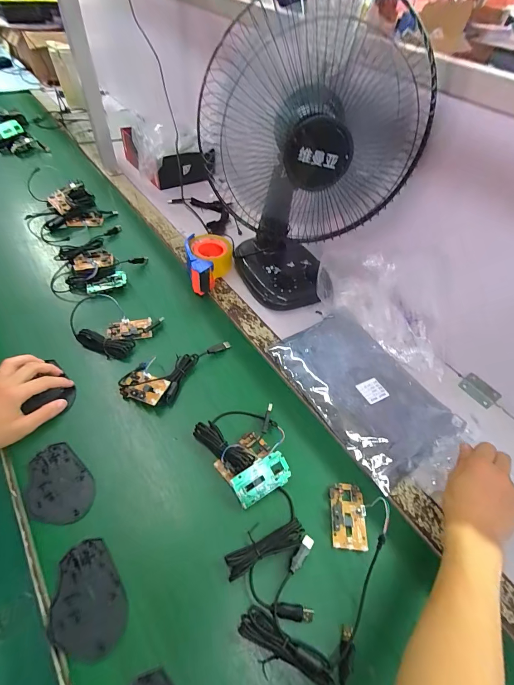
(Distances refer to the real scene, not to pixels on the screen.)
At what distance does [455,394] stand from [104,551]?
1.953 ft

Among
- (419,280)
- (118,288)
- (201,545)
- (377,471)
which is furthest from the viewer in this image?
(118,288)

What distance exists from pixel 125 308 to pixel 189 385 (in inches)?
9.23

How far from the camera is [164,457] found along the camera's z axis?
46.9cm

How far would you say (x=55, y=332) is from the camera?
2.245ft

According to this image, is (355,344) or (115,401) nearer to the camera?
(115,401)

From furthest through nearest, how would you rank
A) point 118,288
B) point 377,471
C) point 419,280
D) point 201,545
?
point 118,288 > point 419,280 > point 377,471 > point 201,545

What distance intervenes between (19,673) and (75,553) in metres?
0.103

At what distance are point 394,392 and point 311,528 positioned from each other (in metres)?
0.268

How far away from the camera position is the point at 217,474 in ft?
1.517

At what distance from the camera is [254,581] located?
37.8 centimetres

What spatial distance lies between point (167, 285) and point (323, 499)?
0.518 m

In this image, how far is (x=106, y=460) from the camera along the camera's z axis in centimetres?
45.5

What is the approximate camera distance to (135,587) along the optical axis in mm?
369

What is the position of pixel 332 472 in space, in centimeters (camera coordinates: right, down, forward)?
(10.9, 18.9, 47.0)

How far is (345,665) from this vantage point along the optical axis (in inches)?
13.07

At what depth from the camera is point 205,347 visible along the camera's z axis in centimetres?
58.4

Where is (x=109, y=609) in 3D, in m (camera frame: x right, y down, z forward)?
(-0.162, 0.293, 0.354)

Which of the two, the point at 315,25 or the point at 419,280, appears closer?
the point at 315,25

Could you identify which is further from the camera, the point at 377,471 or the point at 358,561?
the point at 377,471

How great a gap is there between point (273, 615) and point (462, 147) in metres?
0.650

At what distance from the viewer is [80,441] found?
1.539ft

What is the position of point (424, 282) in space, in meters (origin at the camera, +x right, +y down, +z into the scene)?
(0.310, -0.110, 0.596)
